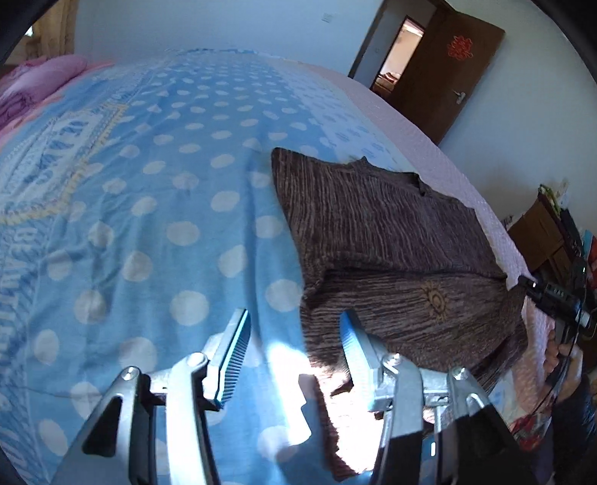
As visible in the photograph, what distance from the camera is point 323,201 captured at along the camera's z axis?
24.6 cm

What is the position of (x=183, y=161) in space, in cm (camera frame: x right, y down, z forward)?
(-14.0, -10.1, 25.0)

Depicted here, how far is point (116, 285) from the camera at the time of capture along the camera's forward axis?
0.457ft

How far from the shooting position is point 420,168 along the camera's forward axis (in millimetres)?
468

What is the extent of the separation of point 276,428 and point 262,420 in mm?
11

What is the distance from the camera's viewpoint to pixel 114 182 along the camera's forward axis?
197mm

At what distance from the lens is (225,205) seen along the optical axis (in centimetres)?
22.5

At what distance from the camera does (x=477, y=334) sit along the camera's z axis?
0.712 feet

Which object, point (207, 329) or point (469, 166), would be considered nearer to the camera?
point (207, 329)

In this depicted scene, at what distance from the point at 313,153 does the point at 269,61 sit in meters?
0.830

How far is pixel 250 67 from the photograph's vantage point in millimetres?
621

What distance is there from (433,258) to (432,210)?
0.398 ft

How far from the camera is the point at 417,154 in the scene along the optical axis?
1.726 ft

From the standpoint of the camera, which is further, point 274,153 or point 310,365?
point 274,153

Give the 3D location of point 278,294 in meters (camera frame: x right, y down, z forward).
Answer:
(-0.016, 0.042, 0.184)

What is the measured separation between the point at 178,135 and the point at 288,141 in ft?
0.545

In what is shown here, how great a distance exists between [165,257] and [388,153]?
45.1 cm

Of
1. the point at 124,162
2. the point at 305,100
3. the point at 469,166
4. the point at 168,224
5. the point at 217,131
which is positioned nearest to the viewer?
the point at 168,224

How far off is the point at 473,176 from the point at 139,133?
2403mm

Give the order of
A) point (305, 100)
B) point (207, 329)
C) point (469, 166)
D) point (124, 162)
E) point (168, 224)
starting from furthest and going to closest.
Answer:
point (469, 166) → point (305, 100) → point (124, 162) → point (168, 224) → point (207, 329)

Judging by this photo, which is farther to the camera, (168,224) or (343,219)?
(343,219)

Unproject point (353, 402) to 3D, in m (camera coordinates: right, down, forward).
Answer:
(0.042, 0.117, 0.140)

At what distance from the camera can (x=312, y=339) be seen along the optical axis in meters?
0.161
